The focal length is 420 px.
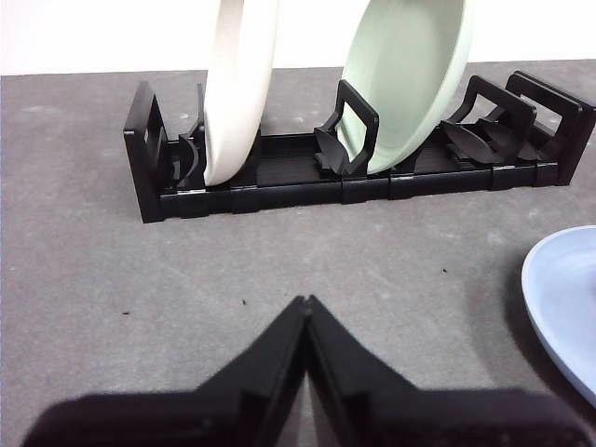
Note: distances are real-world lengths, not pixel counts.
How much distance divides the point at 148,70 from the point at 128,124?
436mm

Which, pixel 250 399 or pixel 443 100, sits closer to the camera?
pixel 250 399

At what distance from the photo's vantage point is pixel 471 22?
28.5cm

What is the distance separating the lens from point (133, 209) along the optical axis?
0.362 meters

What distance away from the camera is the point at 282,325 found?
107 millimetres

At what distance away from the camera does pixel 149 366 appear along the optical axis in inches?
9.34

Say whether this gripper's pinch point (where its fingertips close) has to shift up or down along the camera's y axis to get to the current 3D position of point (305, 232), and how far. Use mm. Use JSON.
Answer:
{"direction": "up", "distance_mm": 23}

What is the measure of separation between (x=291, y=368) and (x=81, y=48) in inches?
28.21

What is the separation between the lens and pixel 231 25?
0.403 meters

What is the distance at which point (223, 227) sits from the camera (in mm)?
345

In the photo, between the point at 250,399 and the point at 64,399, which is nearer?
the point at 250,399

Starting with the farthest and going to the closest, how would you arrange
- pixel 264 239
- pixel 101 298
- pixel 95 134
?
1. pixel 95 134
2. pixel 264 239
3. pixel 101 298

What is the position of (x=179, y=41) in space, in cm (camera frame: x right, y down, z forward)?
(-20.0, -29.1, 67.6)

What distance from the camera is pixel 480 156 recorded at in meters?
0.425

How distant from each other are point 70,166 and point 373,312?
33.2cm

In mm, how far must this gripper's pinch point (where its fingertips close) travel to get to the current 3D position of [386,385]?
47

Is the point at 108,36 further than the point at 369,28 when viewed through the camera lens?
Yes

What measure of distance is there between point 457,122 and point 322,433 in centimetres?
45.2

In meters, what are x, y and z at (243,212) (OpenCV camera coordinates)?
(-0.053, -0.010, 0.364)

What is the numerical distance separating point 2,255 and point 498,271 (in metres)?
0.363

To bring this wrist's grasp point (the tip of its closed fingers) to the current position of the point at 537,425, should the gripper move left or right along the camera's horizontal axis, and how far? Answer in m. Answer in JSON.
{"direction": "right", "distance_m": 0.027}

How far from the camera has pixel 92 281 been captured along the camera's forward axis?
0.290 m

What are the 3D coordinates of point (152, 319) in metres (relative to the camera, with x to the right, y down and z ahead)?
(-0.095, 0.060, 0.264)

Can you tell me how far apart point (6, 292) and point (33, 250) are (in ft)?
0.143

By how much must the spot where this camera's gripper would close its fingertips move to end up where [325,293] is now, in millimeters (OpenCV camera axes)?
(13, 18, 165)

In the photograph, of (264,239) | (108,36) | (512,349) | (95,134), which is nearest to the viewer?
(512,349)

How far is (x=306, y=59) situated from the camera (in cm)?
73.1
